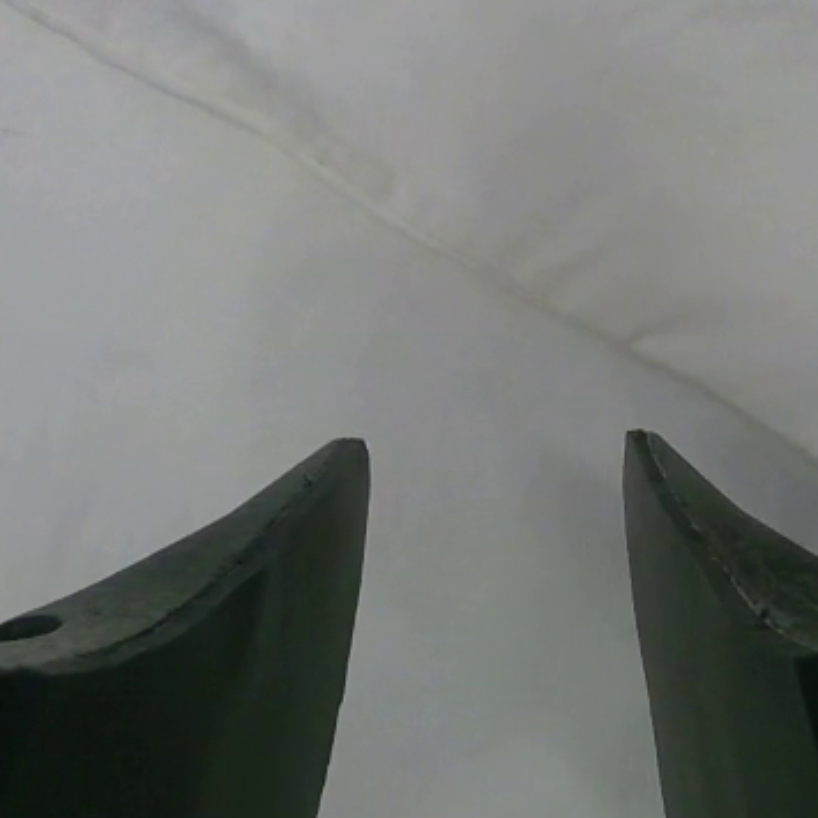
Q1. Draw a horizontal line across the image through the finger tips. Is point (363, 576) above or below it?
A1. below

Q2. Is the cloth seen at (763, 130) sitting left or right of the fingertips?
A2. right

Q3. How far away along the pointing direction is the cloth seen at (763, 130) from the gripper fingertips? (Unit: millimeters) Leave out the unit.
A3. 81

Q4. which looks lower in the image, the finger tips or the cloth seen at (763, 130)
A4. the finger tips

